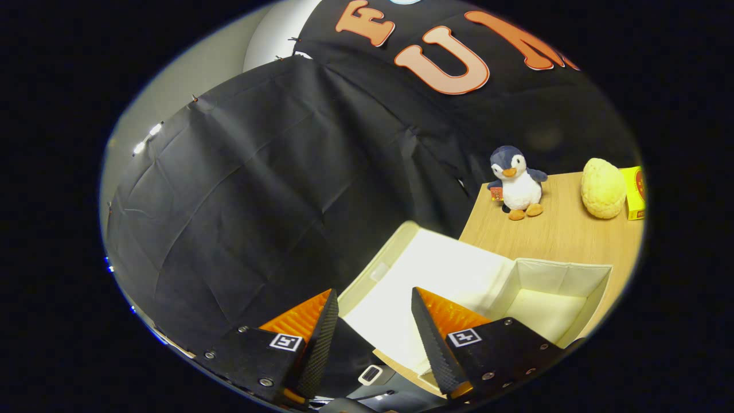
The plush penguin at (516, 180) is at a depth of 37.7cm.
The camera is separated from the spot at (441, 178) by 82.7cm.
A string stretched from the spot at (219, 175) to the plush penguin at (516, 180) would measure 95.2cm.
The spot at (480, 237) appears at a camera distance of 49.7cm.
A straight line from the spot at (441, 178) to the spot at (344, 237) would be 53.4cm long.
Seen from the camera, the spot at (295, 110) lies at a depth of 64.9cm.
